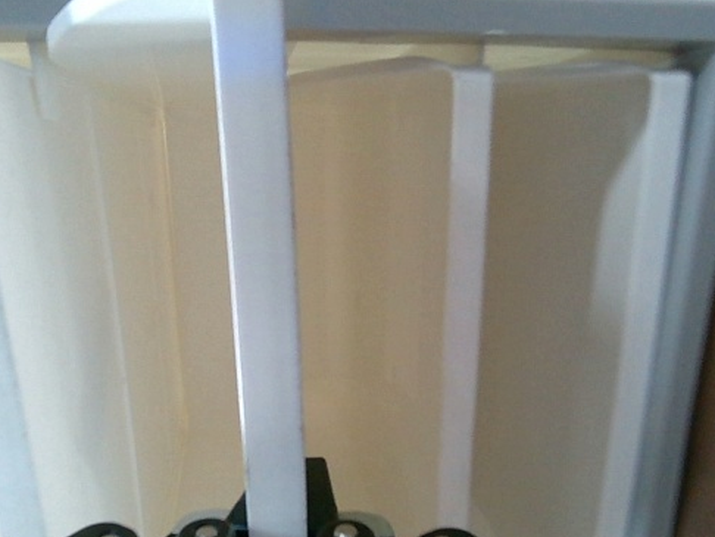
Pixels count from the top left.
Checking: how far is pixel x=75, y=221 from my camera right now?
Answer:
It's roughly 19 centimeters from the lens.
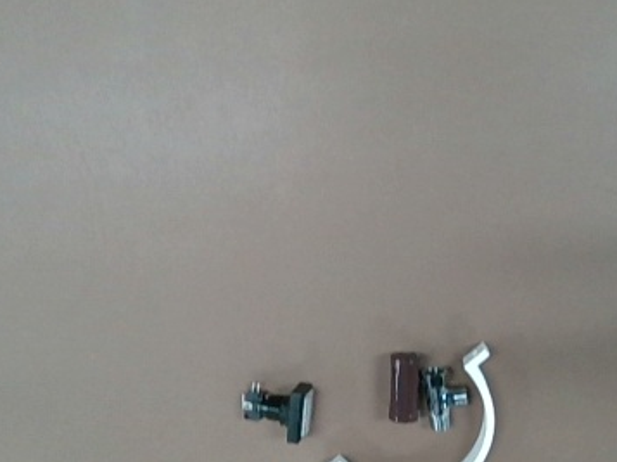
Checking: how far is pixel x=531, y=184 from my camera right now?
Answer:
It's roughly 59 centimeters from the lens.
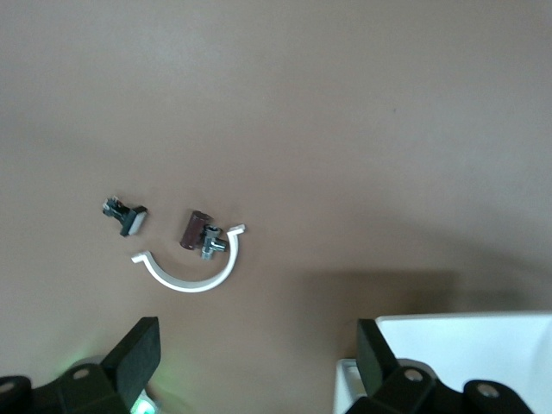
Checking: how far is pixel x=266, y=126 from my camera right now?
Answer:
It's roughly 53 centimeters from the lens.
